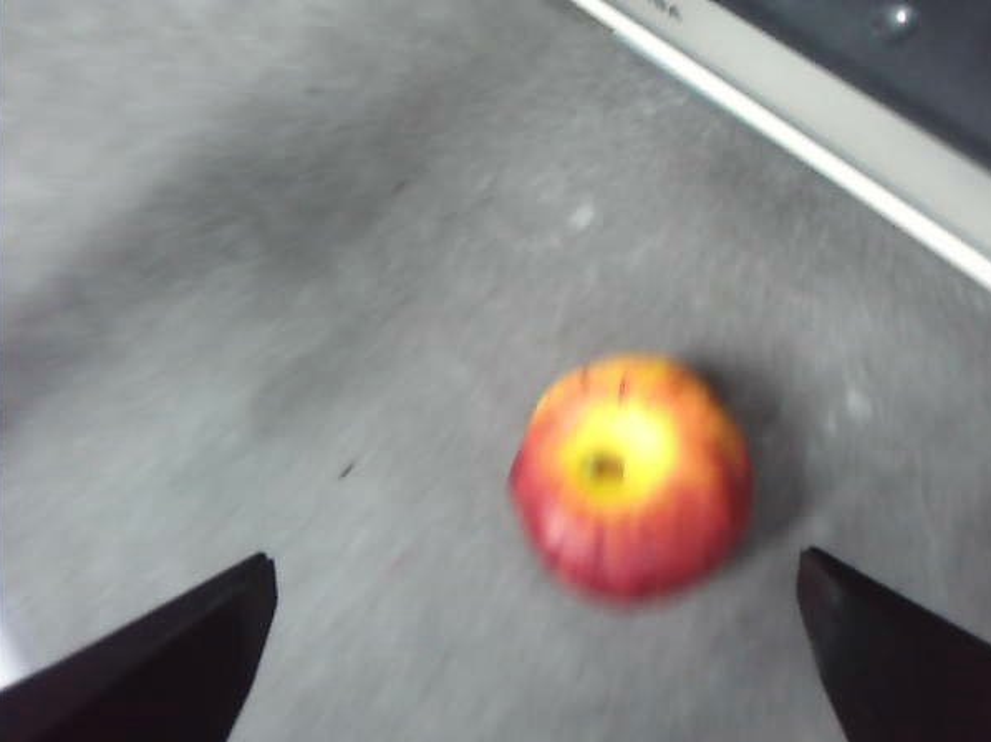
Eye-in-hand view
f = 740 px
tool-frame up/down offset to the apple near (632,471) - 2 cm down.
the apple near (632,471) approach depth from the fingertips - 8 cm.
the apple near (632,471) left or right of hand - Right.
